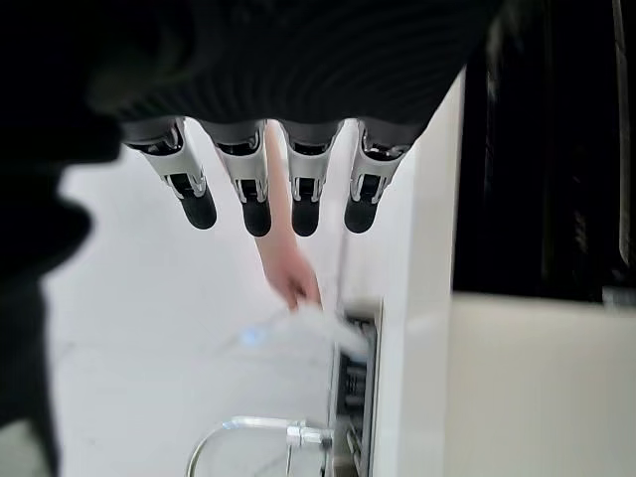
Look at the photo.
The range from the camera to pixel column 178, row 423 is 65.7 cm.
In this image, the depth of pixel column 196, row 279 is roughly 68.8 cm.
Pixel column 293, row 366 sits 68.2 cm from the camera.
Pixel column 590, row 361 lies at roughly 33.1 cm from the camera.
distance from pixel column 293, row 366 to pixel column 590, row 361 is roughly 49.6 cm
Pixel column 525, row 441 and pixel column 412, row 124 differ in depth, and the closer of them is pixel column 412, row 124.
The distance from the camera to pixel column 622, row 408 comes out to 32.3 cm.
Pixel column 178, row 423 and pixel column 412, row 124 are 75.6 cm apart.
